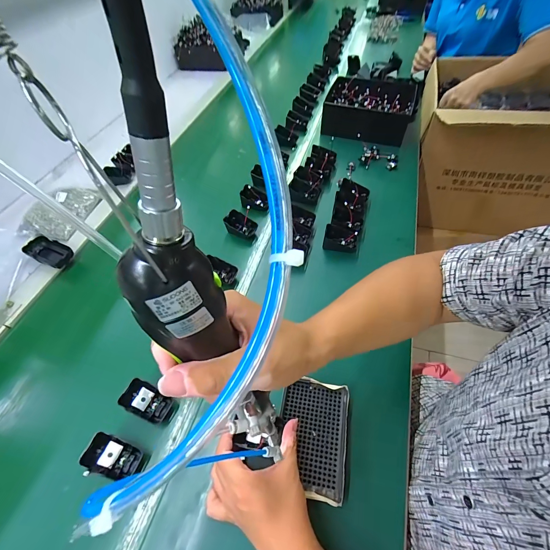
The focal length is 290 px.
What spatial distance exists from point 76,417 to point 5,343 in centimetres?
16.9

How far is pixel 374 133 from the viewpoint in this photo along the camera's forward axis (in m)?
0.830

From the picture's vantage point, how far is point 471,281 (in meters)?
0.309

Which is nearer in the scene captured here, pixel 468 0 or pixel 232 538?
pixel 232 538

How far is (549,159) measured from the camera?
31.29 inches

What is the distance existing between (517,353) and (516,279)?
0.070 metres

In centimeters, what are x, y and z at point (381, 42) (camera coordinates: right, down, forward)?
(48.7, -104.8, 136.7)

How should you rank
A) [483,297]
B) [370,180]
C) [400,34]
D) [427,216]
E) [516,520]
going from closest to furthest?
[516,520] → [483,297] → [370,180] → [427,216] → [400,34]

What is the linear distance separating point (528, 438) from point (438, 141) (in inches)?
32.57

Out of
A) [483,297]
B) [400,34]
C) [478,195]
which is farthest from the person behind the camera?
[400,34]

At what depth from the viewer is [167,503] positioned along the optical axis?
361 millimetres

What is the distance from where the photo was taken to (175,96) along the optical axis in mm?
1295

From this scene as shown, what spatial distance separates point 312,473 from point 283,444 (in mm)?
60

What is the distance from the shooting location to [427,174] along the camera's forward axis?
3.010ft

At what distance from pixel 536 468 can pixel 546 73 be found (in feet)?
3.845

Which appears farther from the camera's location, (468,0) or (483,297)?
(468,0)

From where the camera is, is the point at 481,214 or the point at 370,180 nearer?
the point at 370,180

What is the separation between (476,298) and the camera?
0.308 m

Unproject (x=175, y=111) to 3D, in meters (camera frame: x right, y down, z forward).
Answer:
(-0.440, -0.725, 1.350)

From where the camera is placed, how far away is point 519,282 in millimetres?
273

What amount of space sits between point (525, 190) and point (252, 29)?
53.21 inches

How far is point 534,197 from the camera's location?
88.4 cm

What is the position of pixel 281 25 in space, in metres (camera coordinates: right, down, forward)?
(0.038, -1.230, 1.505)
